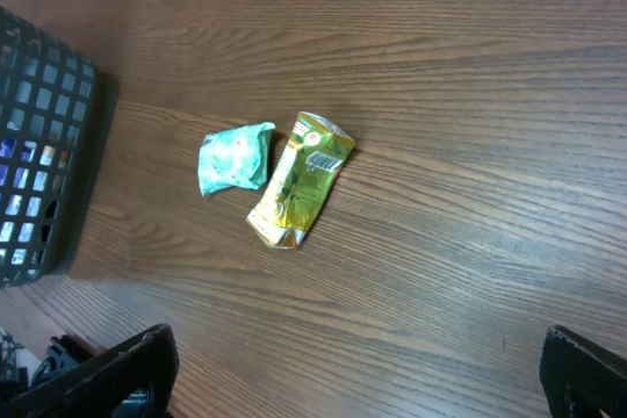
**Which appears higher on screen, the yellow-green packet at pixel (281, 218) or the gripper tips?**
the yellow-green packet at pixel (281, 218)

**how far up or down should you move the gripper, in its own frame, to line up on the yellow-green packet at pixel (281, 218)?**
down 9.1 cm

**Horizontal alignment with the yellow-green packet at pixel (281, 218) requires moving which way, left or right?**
left

